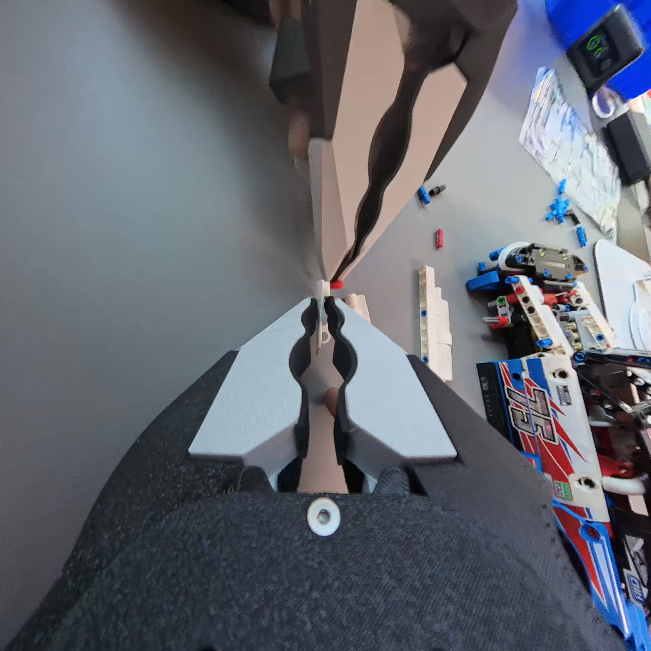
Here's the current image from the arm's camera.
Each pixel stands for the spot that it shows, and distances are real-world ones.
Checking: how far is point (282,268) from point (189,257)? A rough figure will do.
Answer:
5 centimeters.
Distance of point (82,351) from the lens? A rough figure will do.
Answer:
11 centimeters.
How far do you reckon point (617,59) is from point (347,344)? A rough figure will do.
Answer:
62 centimeters.
